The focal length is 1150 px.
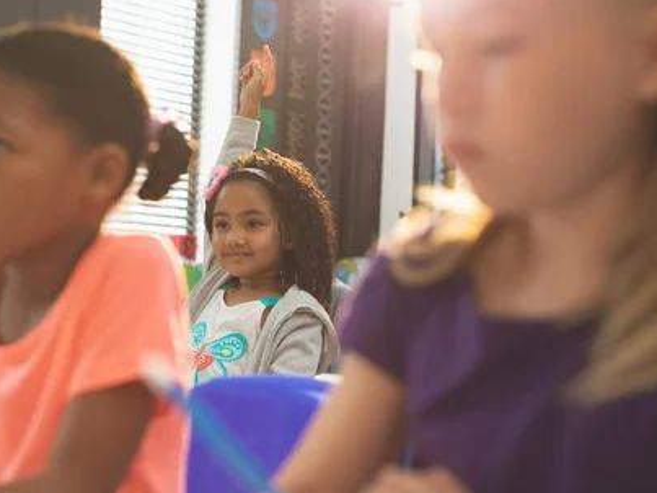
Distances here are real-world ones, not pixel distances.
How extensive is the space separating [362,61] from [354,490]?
19.4ft

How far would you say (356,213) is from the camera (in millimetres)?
6531

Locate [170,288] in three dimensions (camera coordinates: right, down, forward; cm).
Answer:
(-13, 3, 92)

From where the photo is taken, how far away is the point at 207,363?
2392 millimetres

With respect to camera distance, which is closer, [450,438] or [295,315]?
[450,438]

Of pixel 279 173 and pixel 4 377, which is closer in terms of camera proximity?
pixel 4 377

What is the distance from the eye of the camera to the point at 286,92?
6.07 m

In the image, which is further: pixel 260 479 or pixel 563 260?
pixel 563 260

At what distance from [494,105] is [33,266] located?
1.55 feet

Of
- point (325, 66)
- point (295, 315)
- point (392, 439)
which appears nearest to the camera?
point (392, 439)

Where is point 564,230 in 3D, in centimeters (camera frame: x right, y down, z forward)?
(14, -1, 69)

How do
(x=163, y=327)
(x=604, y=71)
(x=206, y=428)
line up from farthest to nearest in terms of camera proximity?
(x=163, y=327)
(x=604, y=71)
(x=206, y=428)

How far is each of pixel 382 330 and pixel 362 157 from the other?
5.80 meters

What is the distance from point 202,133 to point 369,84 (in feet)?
3.86

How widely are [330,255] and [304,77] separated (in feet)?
12.1

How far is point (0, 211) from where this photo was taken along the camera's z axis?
2.79 feet

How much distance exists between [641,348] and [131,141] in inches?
19.8

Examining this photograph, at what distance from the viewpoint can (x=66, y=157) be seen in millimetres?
882

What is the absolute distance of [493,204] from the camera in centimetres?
65

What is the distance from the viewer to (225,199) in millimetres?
2566

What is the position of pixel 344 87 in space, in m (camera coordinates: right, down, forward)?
(0.09, -0.88, 6.45)

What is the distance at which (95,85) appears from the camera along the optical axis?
915 millimetres

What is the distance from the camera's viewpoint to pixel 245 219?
99.4 inches
